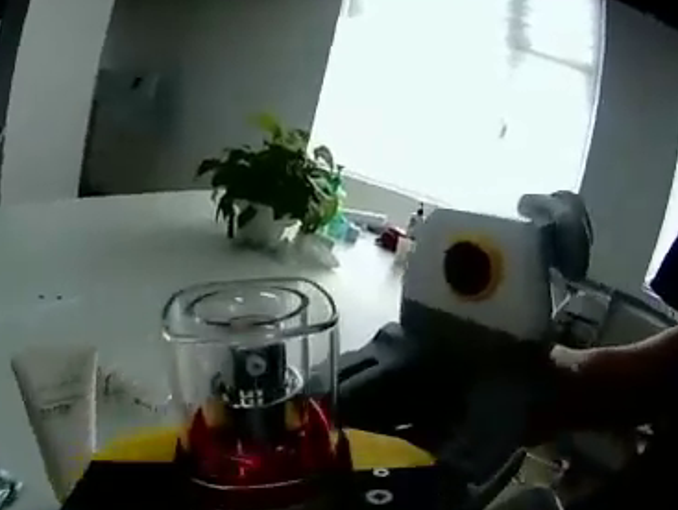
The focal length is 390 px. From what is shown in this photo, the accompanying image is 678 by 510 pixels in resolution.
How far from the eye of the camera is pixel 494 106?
2147 mm

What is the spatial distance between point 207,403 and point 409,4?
2.766m

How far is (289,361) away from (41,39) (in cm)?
306.3

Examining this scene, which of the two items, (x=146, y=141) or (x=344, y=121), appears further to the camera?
(x=146, y=141)

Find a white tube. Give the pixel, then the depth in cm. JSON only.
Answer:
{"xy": [58, 405], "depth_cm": 19.0}

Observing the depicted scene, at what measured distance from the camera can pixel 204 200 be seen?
1.451m

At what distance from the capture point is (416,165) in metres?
2.397

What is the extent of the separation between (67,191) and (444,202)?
2.803 metres

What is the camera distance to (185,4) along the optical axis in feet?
9.086

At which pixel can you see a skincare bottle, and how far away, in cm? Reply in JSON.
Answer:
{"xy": [254, 448], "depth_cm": 8.3}

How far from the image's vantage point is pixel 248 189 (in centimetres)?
98.6

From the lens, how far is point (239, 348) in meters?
0.080

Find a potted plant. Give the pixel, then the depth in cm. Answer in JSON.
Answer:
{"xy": [270, 185], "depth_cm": 97.9}

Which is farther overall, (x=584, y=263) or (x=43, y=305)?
(x=43, y=305)

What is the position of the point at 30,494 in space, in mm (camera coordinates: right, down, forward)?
(-266, 224, 219)

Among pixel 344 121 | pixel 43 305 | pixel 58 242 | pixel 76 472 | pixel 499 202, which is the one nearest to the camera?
pixel 76 472

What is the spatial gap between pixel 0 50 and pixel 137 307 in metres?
2.898

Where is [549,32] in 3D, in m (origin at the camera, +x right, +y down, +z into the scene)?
(1.392, -1.349, 1.892)

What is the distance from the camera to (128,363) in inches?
17.89

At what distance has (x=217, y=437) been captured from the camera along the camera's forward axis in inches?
3.30
